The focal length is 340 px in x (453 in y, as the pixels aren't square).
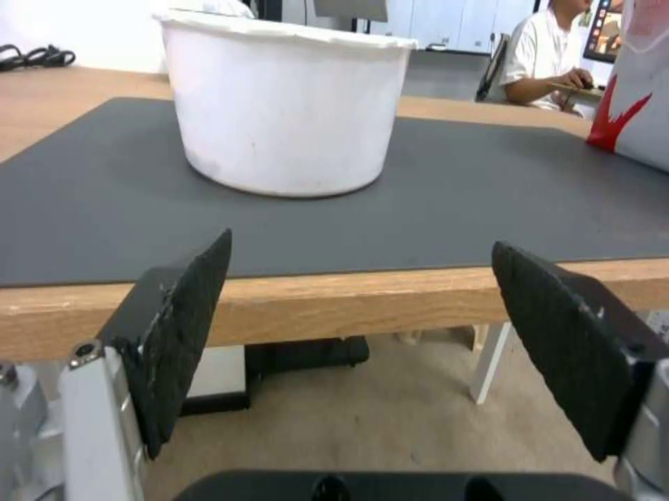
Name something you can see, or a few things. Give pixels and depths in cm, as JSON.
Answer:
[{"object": "bowl", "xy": [286, 110], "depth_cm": 24.6}]

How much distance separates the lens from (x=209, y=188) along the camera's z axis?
0.284 meters

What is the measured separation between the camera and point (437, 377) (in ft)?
4.237

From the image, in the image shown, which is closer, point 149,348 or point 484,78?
point 149,348

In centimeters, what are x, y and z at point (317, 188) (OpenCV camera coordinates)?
(-1.4, -4.0, 28.8)

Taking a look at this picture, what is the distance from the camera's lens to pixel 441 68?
315.5 centimetres

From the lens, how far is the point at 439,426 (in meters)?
1.128

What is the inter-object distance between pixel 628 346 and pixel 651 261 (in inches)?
12.22

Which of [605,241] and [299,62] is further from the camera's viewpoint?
[605,241]

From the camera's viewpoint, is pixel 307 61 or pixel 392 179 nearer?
pixel 307 61

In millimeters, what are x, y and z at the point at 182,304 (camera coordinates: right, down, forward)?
(-42, 11, 95)

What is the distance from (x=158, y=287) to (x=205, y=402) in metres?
1.078

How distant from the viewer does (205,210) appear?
0.255m

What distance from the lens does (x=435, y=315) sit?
8.80 inches

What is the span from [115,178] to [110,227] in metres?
0.073

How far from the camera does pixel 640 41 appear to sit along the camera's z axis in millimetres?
486

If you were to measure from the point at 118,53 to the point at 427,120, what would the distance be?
2.136ft

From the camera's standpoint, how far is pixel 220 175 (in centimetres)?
28.2
